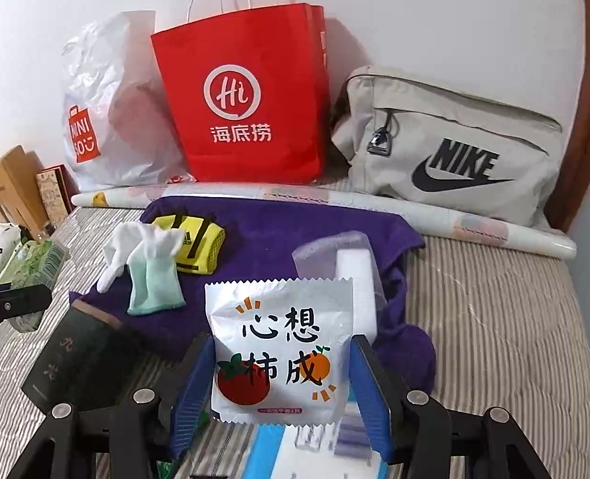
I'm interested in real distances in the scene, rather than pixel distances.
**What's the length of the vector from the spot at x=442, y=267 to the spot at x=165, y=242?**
I get 31.9 cm.

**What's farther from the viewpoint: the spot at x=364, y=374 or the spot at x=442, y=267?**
Looks like the spot at x=442, y=267.

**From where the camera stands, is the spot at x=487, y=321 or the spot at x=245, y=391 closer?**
Should be the spot at x=245, y=391.

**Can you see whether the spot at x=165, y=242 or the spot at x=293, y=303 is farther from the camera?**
The farther one is the spot at x=165, y=242.

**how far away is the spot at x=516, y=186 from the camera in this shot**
Close to 30.1 cm.

